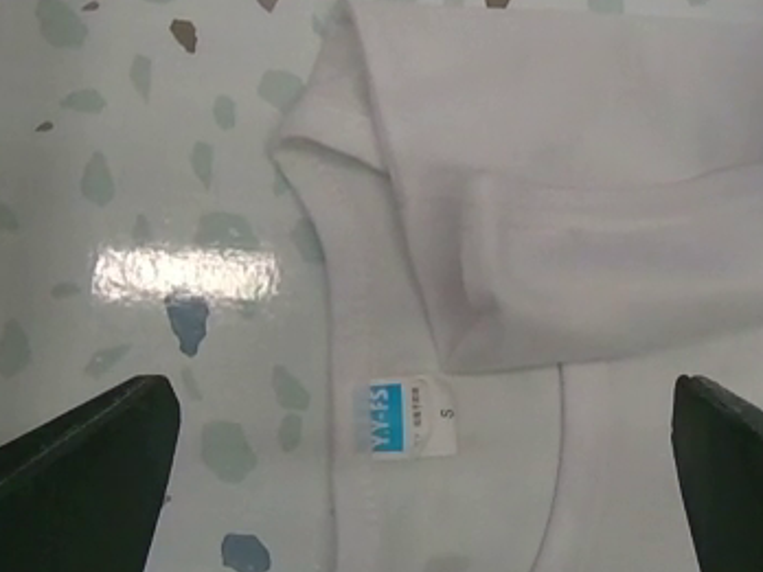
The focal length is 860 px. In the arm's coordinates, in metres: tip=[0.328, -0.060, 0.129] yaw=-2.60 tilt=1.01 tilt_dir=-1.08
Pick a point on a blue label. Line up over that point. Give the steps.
Blue label: at (389, 399)
Going straight down, the gripper lands at: (404, 398)
Gap right in the image ~ -0.004 m
Gap up in the image ~ 0.000 m
Image right, in the arm's axes = (cos(yaw), sin(yaw)) = (cos(-2.60), sin(-2.60)) = (-0.857, -0.516)
Image up, in the arm's axes = (-sin(yaw), cos(yaw)) = (0.516, -0.857)
Move = gap right * image right + gap up * image up = -0.004 * (-0.857, -0.516) + 0.000 * (0.516, -0.857) = (0.003, 0.002) m
Goal = tip + move = (0.328, -0.060) + (0.003, 0.002) = (0.331, -0.058) m
Length of the move = sqrt(0.003**2 + 0.002**2) = 0.004 m
Lined up before the move (within 0.02 m)? 0.004 < 0.02, so yes
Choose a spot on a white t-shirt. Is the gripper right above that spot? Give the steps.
White t-shirt: at (573, 209)
Going straight down, the gripper lands at: (404, 398)
Gap right in the image ~ 0.055 m
Gap up in the image ~ 0.062 m
Image right, in the arm's axes = (cos(yaw), sin(yaw)) = (cos(-2.60), sin(-2.60)) = (-0.857, -0.516)
Image up, in the arm's axes = (-sin(yaw), cos(yaw)) = (0.516, -0.857)
Move = gap right * image right + gap up * image up = 0.055 * (-0.857, -0.516) + 0.062 * (0.516, -0.857) = (-0.015, -0.082) m
Goal = tip + move = (0.328, -0.060) + (-0.015, -0.082) = (0.313, -0.142) m
Length of the move = sqrt((-0.015)**2 + (-0.082)**2) = 0.083 m
Lined up (within 0.02 m)? 0.083 >= 0.02, so no
